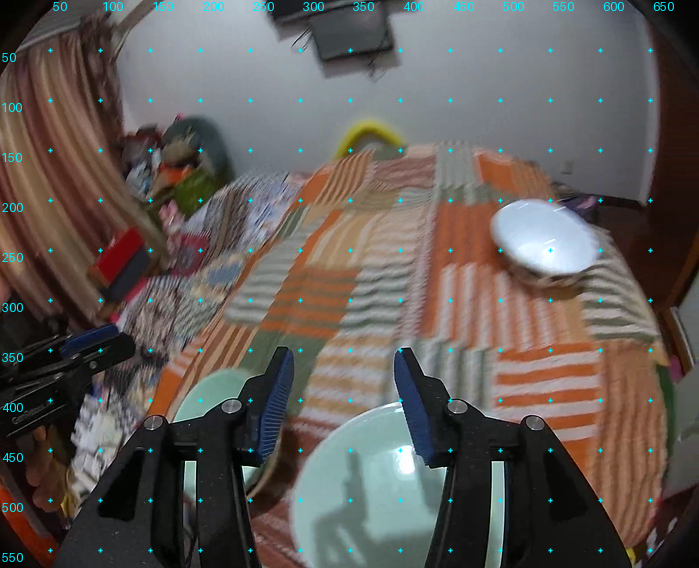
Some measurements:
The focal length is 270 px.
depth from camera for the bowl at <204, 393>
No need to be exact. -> 0.26 m.
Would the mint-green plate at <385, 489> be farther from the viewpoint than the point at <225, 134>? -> No.
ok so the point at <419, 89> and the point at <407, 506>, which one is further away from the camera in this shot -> The point at <419, 89>.
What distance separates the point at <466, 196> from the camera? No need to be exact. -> 0.47 m.
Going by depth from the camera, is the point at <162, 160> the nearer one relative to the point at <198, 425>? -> No.
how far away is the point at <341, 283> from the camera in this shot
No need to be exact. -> 0.37 m.
